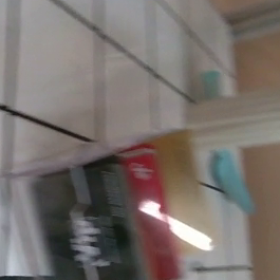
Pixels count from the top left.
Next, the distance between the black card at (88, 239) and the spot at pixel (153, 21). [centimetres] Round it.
30
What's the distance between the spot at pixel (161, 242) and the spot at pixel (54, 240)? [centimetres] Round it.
7
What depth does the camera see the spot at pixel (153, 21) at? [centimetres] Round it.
47
